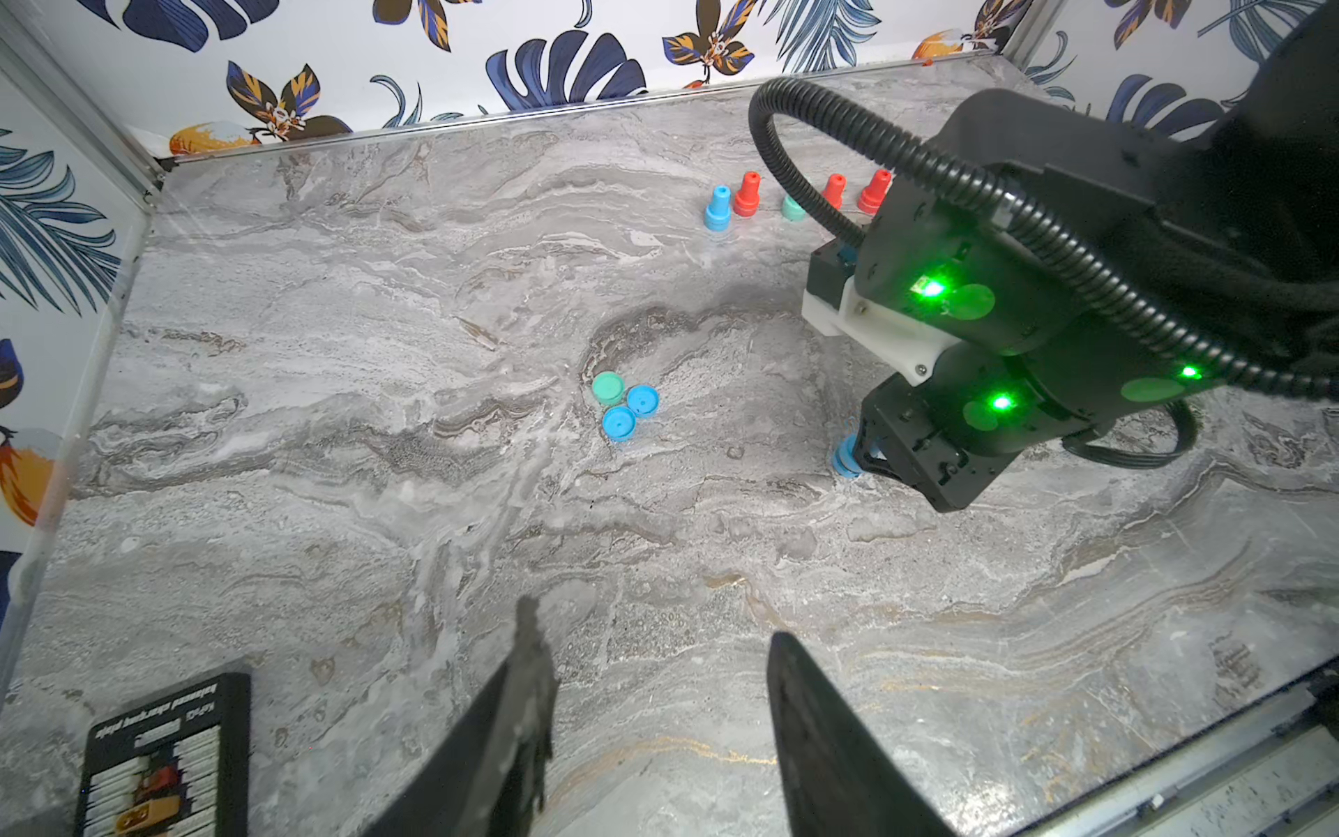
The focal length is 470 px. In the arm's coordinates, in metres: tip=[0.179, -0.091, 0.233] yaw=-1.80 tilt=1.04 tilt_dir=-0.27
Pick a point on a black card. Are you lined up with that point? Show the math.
Black card: pixel (165, 752)
Where the gripper would land if lowered vertically: (635, 694)
Gap right in the picture ≈ -0.248 m
Gap up in the picture ≈ -0.025 m
Picture right, in the arm's axes = (cos(yaw), sin(yaw)) = (cos(-1.80), sin(-1.80)) = (-0.227, -0.974)
Picture up, in the arm's axes = (-sin(yaw), cos(yaw)) = (0.974, -0.227)
Move = gap right × picture right + gap up × picture up = -0.248 × (-0.227, -0.974) + (-0.025) × (0.974, -0.227) = (0.032, 0.247) m
New position = tip + move = (0.179, -0.091) + (0.032, 0.247) = (0.211, 0.156) m
Length of the move = √(0.032² + 0.247²) = 0.249 m
Lined up (within 0.02 m)? 0.249 ≥ 0.02, so no
